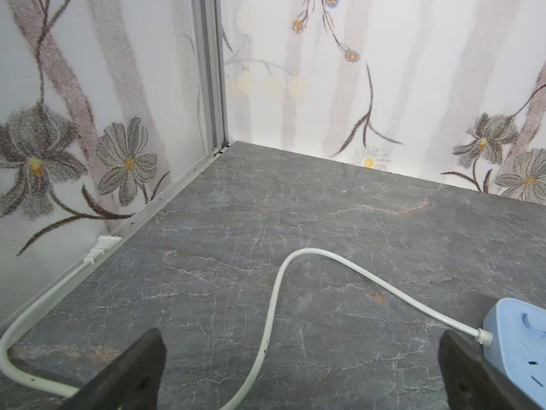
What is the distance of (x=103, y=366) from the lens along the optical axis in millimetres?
210

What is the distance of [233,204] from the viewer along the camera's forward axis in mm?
362

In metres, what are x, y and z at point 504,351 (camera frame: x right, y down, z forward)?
(0.177, 0.105, 0.184)

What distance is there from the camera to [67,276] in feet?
0.905

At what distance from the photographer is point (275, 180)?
413 millimetres

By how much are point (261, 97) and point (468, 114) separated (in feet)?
1.187

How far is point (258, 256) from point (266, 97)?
12.34 inches

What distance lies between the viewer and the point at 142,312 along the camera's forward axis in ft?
0.798

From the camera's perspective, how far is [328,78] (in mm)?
442

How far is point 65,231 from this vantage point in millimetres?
323

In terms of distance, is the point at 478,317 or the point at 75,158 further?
the point at 75,158

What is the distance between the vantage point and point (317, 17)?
0.401m

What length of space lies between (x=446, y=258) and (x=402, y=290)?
0.276 ft

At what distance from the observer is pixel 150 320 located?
23.7 cm

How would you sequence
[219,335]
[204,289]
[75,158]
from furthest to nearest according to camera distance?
[75,158] → [204,289] → [219,335]

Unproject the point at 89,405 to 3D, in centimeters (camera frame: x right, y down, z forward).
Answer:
(-4.3, 4.5, 7.1)

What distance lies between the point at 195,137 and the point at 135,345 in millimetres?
467

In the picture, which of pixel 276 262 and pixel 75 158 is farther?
pixel 75 158

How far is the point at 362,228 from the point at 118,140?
1.123 ft

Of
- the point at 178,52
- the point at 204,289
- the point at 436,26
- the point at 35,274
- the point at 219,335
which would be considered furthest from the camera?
the point at 178,52

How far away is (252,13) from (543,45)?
1.443 feet

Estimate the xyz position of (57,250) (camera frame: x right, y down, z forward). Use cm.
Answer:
(-21.9, 4.3, 30.4)
